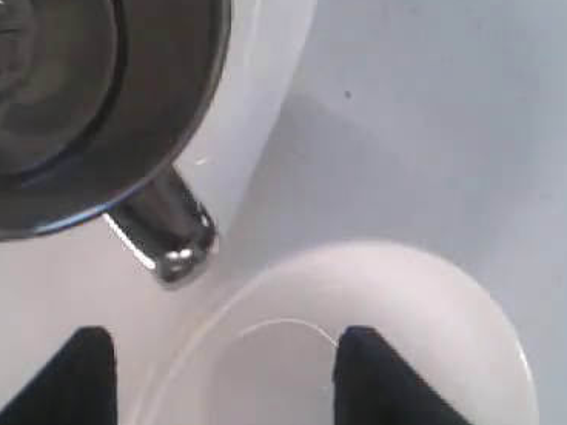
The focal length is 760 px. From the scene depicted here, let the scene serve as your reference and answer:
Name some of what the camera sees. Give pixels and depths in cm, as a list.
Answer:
- white bowl (268, 407): 24.3 cm

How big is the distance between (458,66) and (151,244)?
152 mm

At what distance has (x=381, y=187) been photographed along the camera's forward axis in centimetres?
24.9

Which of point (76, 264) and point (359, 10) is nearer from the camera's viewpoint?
point (76, 264)

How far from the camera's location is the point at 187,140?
13.7cm

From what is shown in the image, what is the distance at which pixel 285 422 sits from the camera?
0.247 metres

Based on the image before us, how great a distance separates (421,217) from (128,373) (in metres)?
0.107

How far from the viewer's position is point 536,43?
0.881 feet

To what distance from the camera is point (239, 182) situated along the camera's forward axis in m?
0.230

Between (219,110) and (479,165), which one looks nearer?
(219,110)

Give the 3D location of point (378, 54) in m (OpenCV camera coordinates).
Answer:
(0.030, -0.051, 0.245)

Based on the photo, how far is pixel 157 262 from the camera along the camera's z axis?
144mm

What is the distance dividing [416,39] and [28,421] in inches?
7.73

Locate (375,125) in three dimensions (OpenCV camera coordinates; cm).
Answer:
(2.9, -2.8, 24.6)

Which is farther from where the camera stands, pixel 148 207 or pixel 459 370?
pixel 459 370

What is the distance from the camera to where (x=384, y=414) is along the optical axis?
0.304ft

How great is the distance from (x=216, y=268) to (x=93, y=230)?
0.040 m

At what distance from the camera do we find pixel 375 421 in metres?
0.097
